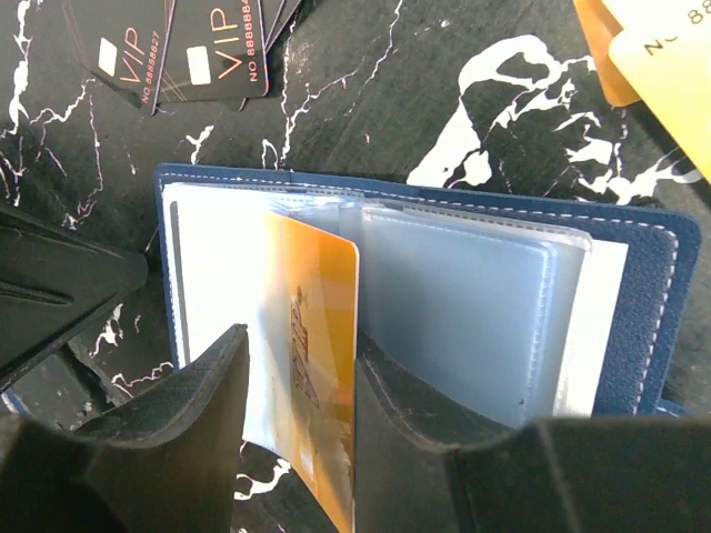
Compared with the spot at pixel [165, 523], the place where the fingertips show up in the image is higher.
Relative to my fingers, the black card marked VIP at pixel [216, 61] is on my left.
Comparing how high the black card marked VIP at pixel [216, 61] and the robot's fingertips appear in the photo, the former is higher.
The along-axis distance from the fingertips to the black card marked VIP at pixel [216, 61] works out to 6 cm.
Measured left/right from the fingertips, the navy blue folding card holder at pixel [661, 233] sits 7 cm right.
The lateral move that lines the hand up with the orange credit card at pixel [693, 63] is 7 cm right.
